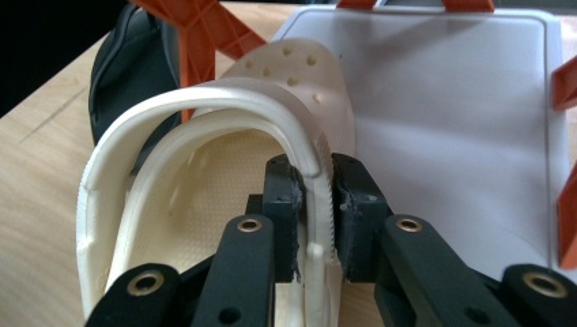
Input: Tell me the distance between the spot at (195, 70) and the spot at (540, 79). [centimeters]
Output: 24.5 cm.
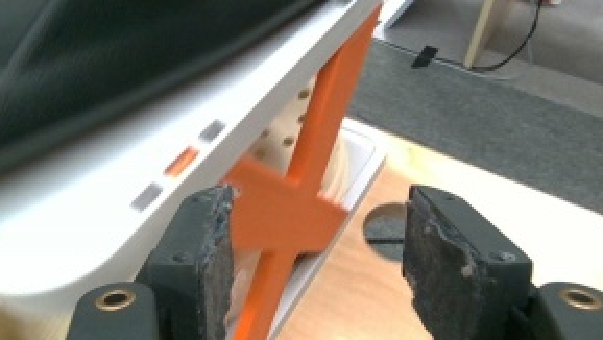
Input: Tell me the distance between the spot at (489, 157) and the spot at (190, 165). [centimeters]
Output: 126.8 cm.
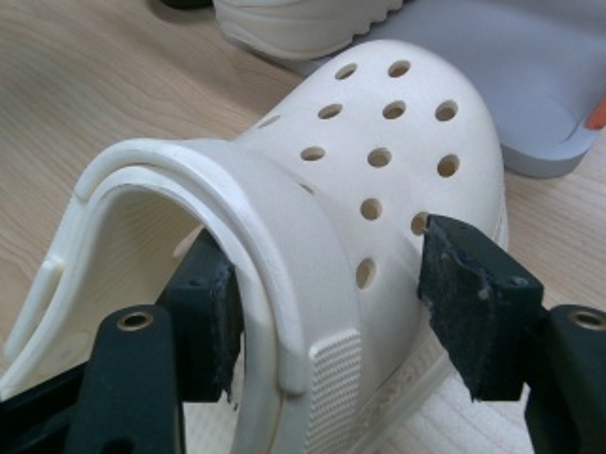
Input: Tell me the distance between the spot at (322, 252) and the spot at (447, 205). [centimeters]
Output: 4.9 cm.
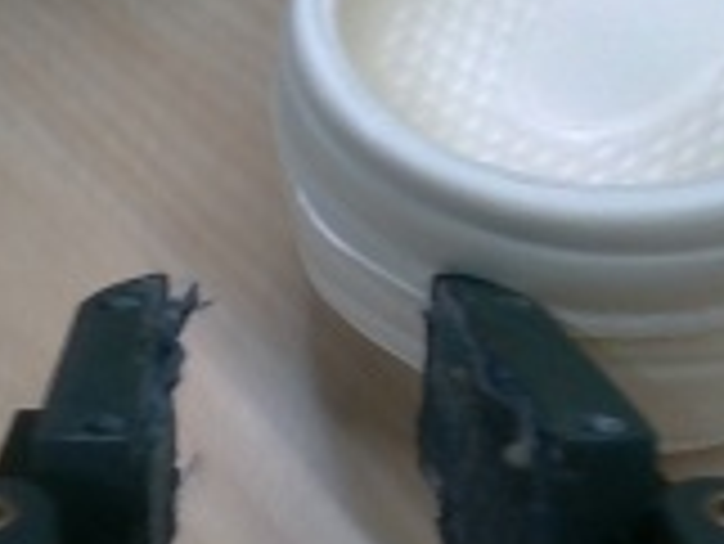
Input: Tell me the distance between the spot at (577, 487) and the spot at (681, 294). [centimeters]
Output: 2.7 cm.
